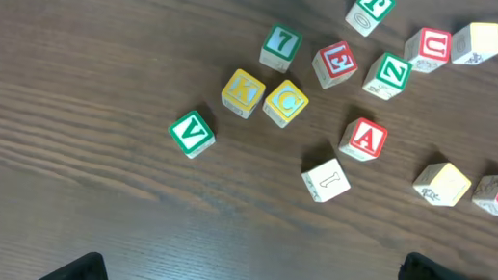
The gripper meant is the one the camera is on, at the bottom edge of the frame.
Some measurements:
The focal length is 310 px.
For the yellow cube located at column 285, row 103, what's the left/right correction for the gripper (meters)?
right by 0.032 m
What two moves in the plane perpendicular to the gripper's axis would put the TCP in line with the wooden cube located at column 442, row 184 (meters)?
right by 0.176 m, down by 0.072 m
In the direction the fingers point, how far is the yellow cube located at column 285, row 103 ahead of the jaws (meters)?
approx. 0.206 m
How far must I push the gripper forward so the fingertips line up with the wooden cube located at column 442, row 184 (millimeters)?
approx. 176 mm
